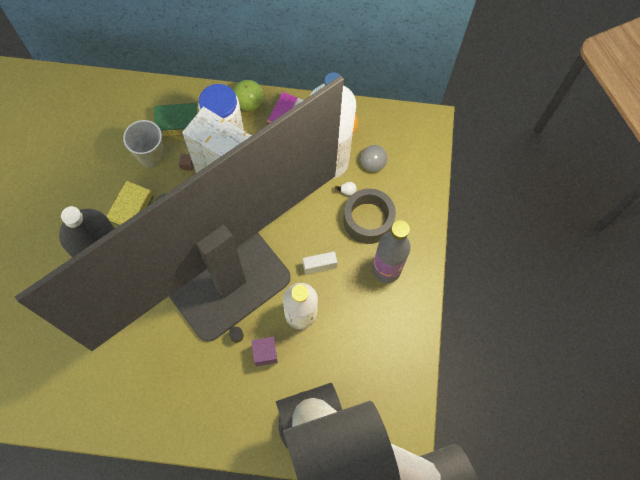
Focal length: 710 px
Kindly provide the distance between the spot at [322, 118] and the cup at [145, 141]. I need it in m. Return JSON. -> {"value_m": 0.55}
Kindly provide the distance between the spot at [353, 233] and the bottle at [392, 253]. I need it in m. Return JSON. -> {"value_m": 0.17}
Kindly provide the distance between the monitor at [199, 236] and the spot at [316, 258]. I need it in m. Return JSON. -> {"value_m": 0.32}
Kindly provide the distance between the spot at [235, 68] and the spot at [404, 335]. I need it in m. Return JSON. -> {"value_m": 0.88}
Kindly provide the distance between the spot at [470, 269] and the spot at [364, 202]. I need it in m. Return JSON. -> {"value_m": 0.81}
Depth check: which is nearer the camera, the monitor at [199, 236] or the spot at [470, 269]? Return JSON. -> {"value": "monitor at [199, 236]"}
